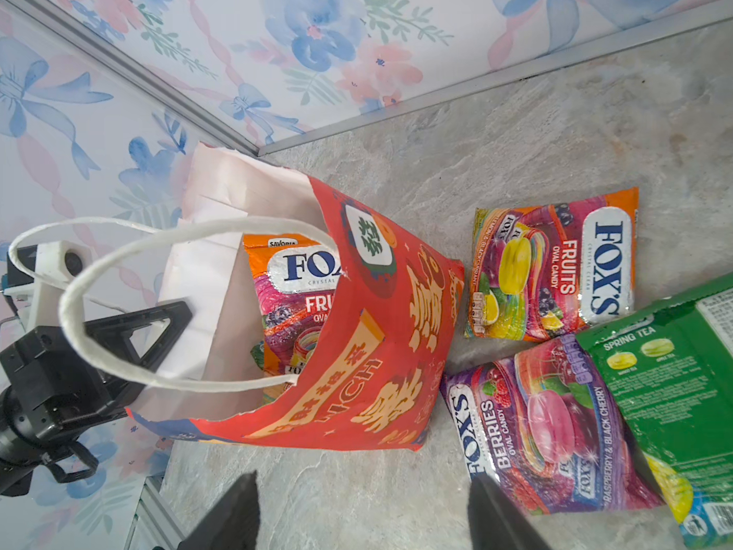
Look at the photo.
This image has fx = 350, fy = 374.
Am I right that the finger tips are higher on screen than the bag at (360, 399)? no
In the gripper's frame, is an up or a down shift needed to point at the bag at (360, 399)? down
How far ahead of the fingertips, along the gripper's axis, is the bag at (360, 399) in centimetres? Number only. 10.9
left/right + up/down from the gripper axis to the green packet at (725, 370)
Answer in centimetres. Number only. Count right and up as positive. 24.1, -5.8
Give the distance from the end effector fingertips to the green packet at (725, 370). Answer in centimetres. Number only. 27.6
